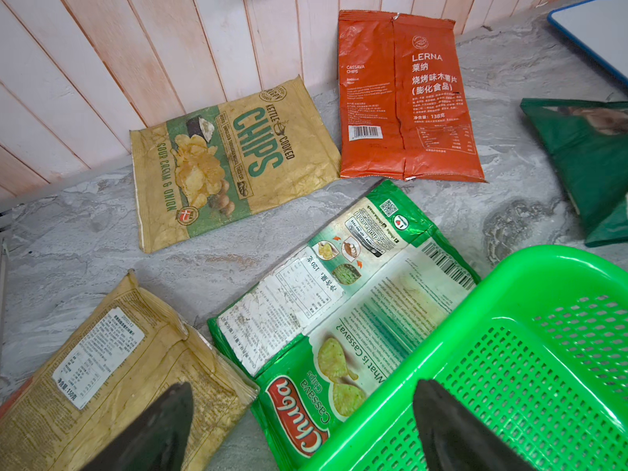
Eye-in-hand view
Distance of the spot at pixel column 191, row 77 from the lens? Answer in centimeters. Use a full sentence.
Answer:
Along the camera's viewing axis, the spot at pixel column 191, row 77 is 38.8 centimeters out.
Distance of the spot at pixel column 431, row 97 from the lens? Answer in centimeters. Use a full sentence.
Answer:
Along the camera's viewing axis, the spot at pixel column 431, row 97 is 40.7 centimeters out.
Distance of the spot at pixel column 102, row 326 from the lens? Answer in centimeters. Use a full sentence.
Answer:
Along the camera's viewing axis, the spot at pixel column 102, row 326 is 27.9 centimeters out.
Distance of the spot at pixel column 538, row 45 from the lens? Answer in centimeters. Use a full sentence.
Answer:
Along the camera's viewing axis, the spot at pixel column 538, row 45 is 48.3 centimeters out.
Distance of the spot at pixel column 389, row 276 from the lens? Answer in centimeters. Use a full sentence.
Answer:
Along the camera's viewing axis, the spot at pixel column 389, row 276 is 30.8 centimeters out.
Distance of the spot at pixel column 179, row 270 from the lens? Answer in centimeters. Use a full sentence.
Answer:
Along the camera's viewing axis, the spot at pixel column 179, row 270 is 33.2 centimeters out.
